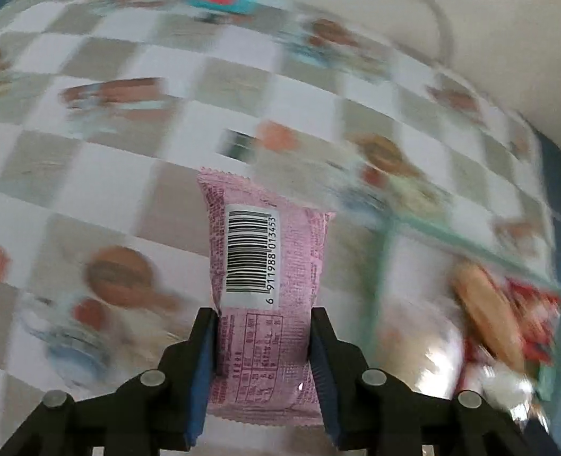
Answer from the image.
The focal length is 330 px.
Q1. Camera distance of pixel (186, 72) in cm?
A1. 25.6 cm

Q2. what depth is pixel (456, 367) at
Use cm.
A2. 20.1 cm

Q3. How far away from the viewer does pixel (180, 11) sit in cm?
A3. 28.4 cm

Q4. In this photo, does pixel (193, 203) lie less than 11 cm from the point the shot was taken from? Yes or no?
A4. No

